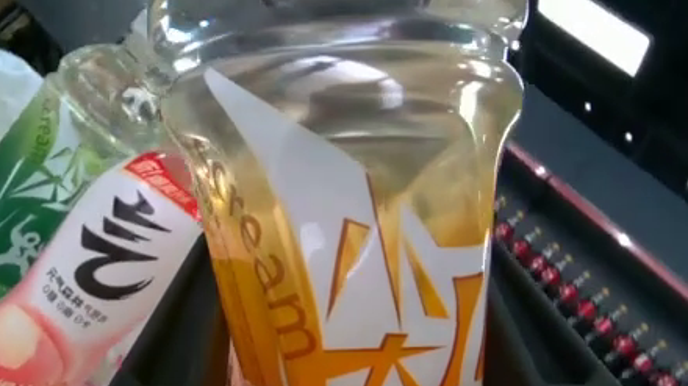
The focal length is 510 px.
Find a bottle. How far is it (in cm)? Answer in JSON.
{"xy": [30, 349], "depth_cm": 24.3}
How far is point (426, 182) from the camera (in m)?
0.08
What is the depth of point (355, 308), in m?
0.08
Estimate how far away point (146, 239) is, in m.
0.23
